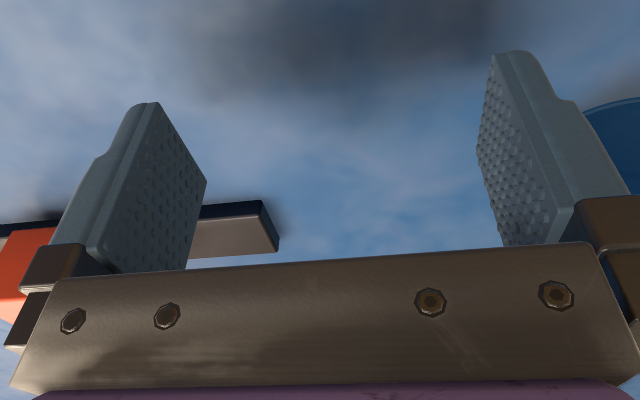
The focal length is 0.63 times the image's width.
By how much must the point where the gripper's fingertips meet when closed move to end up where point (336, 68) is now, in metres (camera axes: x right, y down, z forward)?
(0.005, -0.028, 0.029)

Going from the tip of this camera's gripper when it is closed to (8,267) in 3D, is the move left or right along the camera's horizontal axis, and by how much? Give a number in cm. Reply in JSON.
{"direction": "left", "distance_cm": 16.6}

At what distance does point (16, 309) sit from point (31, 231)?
44 mm

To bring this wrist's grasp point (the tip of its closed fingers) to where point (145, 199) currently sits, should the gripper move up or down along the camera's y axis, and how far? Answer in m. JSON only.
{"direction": "down", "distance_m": 0.023}

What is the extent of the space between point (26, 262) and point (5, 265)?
0.49 inches

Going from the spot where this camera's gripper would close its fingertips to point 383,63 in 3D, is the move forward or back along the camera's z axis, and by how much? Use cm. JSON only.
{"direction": "forward", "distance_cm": 2.6}

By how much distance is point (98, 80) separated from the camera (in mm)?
165

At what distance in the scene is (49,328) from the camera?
0.07 m

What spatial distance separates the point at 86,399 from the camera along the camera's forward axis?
6.3 centimetres

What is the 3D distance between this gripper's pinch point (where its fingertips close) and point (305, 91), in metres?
0.04

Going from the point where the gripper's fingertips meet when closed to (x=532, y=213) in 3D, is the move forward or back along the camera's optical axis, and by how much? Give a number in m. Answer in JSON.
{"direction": "back", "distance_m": 0.041}

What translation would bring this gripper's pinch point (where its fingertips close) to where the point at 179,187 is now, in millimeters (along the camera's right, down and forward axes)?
(-47, 19, 0)

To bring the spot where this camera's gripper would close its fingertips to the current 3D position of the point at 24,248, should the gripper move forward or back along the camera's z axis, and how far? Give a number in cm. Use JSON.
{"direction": "forward", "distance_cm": 9.2}

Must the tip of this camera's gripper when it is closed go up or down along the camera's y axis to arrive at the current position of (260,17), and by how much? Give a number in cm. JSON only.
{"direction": "up", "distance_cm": 4.1}

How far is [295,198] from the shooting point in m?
0.22

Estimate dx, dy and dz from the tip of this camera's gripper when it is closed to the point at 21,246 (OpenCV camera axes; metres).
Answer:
(-0.165, 0.048, 0.093)

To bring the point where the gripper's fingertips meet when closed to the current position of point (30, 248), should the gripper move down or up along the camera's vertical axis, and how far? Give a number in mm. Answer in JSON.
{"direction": "down", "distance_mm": 49}

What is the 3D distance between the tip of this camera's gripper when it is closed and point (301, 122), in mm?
53

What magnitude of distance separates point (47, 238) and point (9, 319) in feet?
0.16

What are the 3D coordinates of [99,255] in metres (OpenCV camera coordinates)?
(-0.050, 0.013, 0.092)
